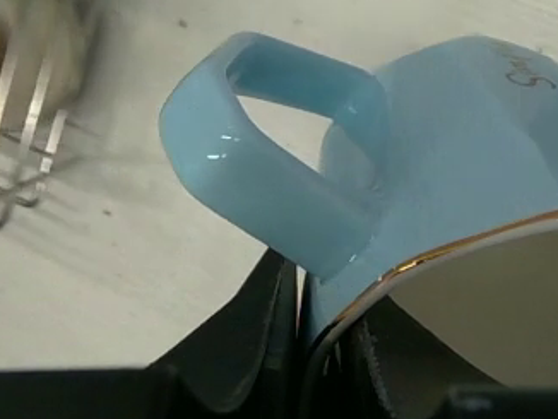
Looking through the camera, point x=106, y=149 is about 33.1 centimetres away.
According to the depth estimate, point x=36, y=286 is 36.3 centimetres from the camera.
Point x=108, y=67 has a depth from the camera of 32.1 centimetres.
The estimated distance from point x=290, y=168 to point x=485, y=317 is 5.5 centimetres.
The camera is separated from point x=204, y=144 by 10.4 centimetres.
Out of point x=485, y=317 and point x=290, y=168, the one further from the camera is point x=485, y=317.
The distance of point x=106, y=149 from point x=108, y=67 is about 4.0 centimetres.
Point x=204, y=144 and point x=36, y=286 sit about 28.7 centimetres from each other.
